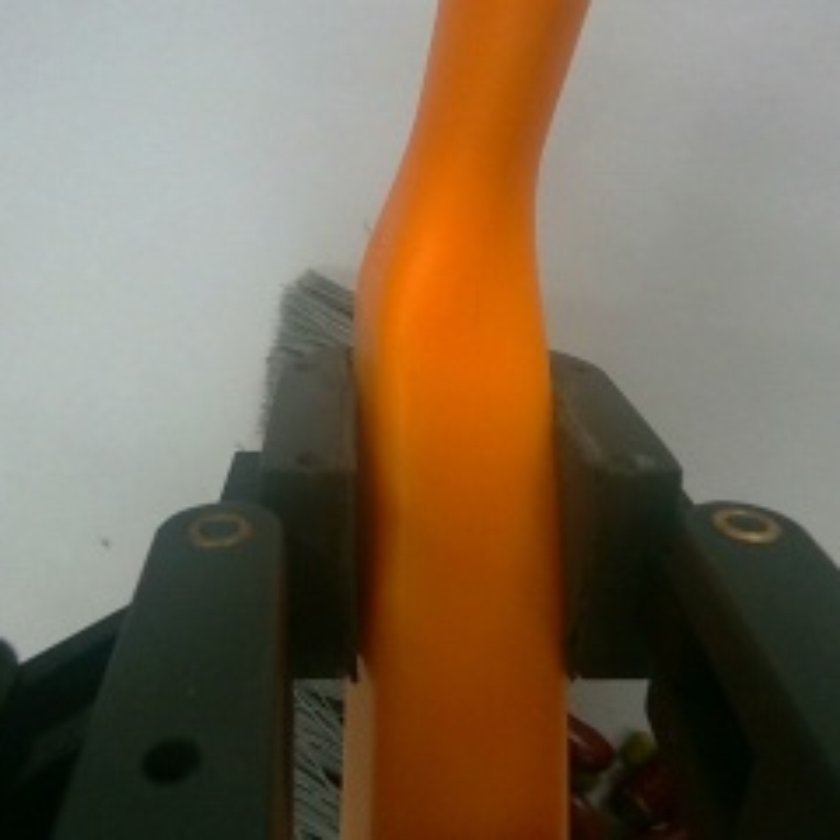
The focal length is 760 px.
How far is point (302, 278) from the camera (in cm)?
15.2
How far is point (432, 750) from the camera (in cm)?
7.6
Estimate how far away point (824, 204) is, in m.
0.130
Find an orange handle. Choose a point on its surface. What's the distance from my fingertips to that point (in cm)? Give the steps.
Where the fingertips would meet: at (439, 478), depth ≈ 11.2 cm
Orange handle: at (456, 719), depth ≈ 7.7 cm
Forward = object depth − fingertip depth = 7.7 − 11.2 = -3.5 cm
Right of the fingertips ≈ -0.1 cm
Down from the fingertips ≈ 2.2 cm
Straight-line distance = √(forward² + right² + down²) = √((-3.5)² + (-0.1)² + 2.2²) = 4.1 cm
